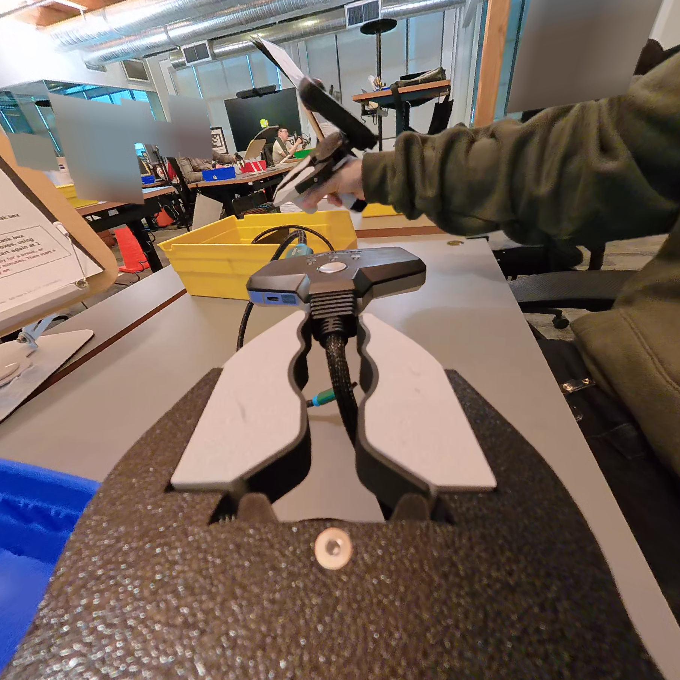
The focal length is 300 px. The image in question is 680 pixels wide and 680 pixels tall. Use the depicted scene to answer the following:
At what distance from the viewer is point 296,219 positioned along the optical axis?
62.7 centimetres

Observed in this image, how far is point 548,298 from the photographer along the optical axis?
0.45 meters

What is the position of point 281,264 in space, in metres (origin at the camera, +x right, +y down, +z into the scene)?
(-0.034, -0.044, 0.177)

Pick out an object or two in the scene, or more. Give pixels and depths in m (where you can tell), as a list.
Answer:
- black HDMI switch (338,272): 0.158 m
- grey table (443,332): 0.385 m
- teal-green HDMI plug (299,250)
- blue bin (18,535): 0.188 m
- yellow bin (209,254): 0.493 m
- thick braided cable (340,379)

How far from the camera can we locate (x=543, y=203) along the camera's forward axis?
1.308 ft

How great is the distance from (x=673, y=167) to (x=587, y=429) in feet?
0.98

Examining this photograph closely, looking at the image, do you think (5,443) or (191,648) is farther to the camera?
(5,443)

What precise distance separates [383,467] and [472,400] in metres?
0.03

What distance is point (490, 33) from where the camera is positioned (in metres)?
2.91

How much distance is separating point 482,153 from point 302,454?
1.558 ft

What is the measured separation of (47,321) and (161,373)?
0.656 ft

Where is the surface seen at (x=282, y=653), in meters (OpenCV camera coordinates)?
(-0.008, 0.041, 0.039)

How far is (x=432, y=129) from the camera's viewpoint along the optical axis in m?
2.91

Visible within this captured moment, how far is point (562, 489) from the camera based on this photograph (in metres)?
0.06

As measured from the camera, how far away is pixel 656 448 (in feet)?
0.76

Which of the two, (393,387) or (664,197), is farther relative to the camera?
(664,197)

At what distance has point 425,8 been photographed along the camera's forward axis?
16.346 feet

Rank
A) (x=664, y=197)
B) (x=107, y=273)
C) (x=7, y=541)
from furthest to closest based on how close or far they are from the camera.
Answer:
1. (x=107, y=273)
2. (x=664, y=197)
3. (x=7, y=541)
